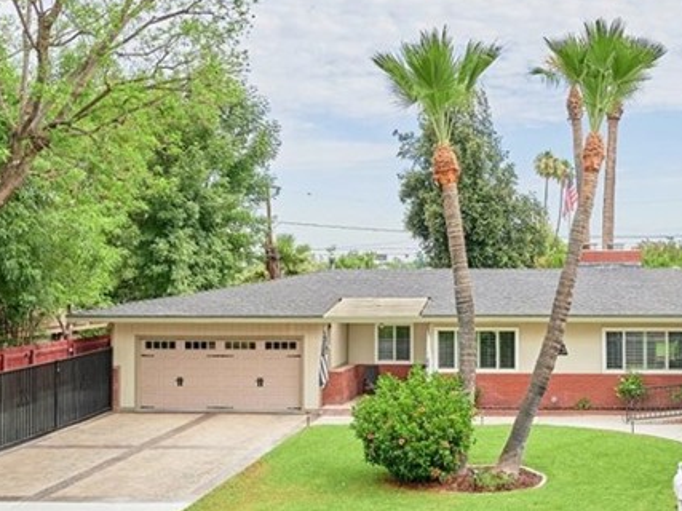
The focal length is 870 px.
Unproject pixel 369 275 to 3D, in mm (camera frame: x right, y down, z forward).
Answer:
(1111, 728, 31186)

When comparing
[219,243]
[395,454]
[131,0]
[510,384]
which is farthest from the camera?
[219,243]

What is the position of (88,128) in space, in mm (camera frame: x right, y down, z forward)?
(-5687, -2912, 21912)

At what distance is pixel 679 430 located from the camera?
68.2ft

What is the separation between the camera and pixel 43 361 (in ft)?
82.8

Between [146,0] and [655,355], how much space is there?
1610 cm

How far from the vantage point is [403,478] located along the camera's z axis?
52.1 feet

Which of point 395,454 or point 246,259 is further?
point 246,259

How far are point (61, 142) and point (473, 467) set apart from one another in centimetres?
1272

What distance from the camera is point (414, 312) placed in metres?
25.8

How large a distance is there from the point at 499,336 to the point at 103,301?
772 inches

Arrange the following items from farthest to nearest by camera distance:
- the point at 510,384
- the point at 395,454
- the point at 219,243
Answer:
the point at 219,243, the point at 510,384, the point at 395,454

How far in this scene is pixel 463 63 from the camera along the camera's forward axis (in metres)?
15.5

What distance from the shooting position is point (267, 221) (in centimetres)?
4369

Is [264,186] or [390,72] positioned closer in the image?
[390,72]

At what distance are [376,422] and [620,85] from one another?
7428 millimetres

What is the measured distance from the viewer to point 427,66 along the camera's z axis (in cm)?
1543

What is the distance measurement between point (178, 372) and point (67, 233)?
16.6 ft

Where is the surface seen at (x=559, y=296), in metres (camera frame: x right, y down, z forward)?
(4.06, 0.76, 15.77)

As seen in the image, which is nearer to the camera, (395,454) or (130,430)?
(395,454)

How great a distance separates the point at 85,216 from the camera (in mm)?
25494

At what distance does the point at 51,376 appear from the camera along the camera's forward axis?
24.5m

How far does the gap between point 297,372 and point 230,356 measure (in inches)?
82.3
